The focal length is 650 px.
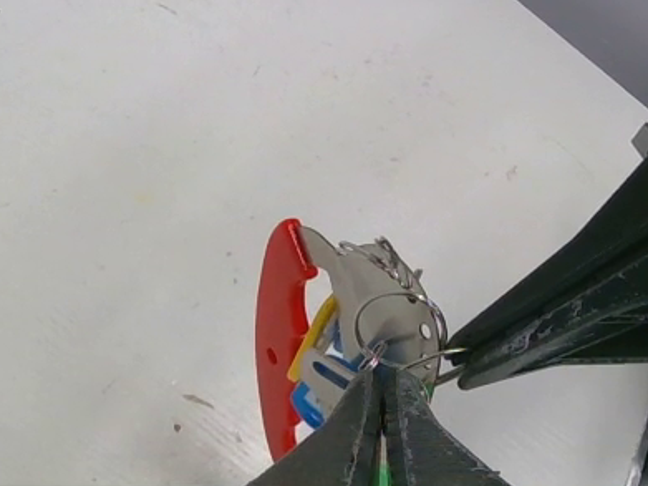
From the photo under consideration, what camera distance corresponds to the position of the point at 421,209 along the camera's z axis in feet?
1.420

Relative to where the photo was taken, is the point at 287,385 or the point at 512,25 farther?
the point at 512,25

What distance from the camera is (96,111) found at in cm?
38.6

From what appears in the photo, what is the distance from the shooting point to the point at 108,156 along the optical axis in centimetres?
37.2

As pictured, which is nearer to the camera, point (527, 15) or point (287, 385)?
point (287, 385)

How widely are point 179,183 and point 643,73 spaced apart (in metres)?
0.503

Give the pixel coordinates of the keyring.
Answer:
[388, 320]

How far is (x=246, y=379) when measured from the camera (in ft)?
1.079

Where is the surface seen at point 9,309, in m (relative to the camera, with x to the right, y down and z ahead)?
(-0.144, 0.031, 0.310)

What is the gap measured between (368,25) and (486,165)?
0.143 metres

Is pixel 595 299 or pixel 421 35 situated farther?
pixel 421 35

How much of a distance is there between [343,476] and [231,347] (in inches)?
10.17

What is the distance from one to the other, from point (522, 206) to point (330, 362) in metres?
0.327

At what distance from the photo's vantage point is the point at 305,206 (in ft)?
1.315

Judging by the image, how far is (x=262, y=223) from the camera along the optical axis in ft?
1.258

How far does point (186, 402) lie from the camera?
313mm

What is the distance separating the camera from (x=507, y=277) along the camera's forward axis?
428 mm

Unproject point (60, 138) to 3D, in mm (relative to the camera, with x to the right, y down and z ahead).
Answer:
(-140, -55, 369)
